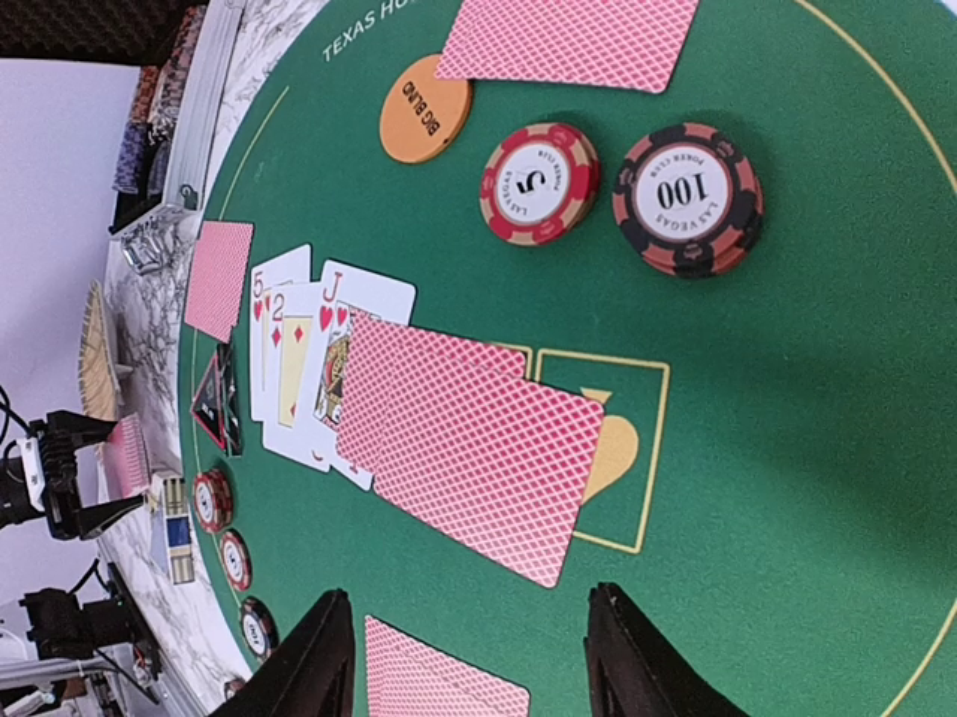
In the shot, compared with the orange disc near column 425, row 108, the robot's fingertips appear lower.
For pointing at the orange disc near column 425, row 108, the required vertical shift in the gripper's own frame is up.
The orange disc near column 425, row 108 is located 182 mm from the end effector's fingertips.
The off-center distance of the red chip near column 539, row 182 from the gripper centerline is 22 mm right.
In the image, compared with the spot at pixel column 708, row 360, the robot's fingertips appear lower.
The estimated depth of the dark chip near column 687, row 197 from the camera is 121 mm.
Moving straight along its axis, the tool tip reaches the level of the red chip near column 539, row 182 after 97 mm.
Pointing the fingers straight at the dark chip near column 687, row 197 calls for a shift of 57 mm right and 71 mm up.
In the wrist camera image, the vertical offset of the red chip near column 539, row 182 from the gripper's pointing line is 69 mm up.
